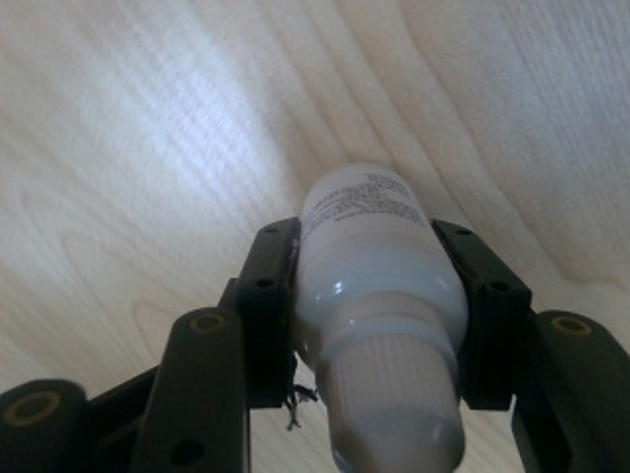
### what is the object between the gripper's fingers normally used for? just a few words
holding liquid or similar contents

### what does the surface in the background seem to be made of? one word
wood

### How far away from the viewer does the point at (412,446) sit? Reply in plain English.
I'd estimate 5.7 cm.

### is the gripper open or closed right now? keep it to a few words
closed around a bottle

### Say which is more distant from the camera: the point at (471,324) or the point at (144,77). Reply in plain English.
That's the point at (144,77).

